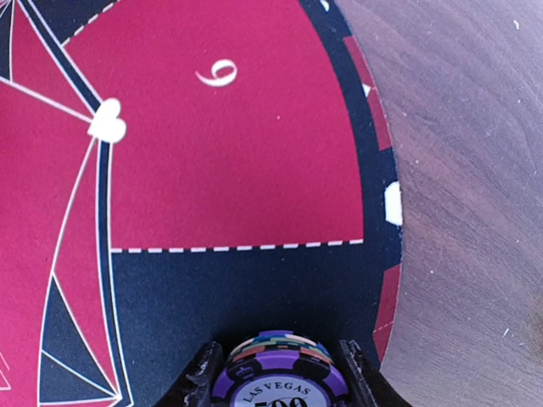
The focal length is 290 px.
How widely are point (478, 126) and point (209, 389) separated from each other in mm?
142

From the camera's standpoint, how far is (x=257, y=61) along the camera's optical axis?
91mm

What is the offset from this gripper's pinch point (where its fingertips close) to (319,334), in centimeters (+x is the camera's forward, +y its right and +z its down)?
(0.4, 1.4, -0.7)

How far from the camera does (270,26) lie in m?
0.091

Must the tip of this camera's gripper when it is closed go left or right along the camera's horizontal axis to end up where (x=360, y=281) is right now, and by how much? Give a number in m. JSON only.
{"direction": "right", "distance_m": 0.028}

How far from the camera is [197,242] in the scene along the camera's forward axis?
0.300ft

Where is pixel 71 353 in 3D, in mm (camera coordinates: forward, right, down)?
(88, -85, 64)

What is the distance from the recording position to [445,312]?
102 mm

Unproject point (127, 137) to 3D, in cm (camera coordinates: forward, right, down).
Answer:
(8.9, -5.1, -2.2)

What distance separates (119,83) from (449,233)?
13.8 cm

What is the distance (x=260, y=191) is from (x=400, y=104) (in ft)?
0.203

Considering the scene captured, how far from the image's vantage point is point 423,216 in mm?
100

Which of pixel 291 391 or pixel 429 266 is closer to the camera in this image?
pixel 291 391

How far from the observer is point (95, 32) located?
0.086 m

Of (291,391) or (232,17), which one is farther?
(232,17)

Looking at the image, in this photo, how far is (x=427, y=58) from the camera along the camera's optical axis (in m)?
0.099

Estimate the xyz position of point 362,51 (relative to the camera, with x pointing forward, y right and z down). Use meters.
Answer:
(0.097, 0.033, -0.057)

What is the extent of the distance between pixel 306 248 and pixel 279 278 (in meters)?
0.014

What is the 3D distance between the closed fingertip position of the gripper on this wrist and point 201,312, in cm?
3.2

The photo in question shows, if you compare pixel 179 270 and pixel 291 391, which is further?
pixel 179 270

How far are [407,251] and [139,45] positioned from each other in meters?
0.126

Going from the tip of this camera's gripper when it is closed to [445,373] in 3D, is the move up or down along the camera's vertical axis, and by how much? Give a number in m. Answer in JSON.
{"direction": "down", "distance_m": 0.027}

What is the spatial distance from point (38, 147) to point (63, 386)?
0.346ft

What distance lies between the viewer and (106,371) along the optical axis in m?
0.090

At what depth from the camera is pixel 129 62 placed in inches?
3.45
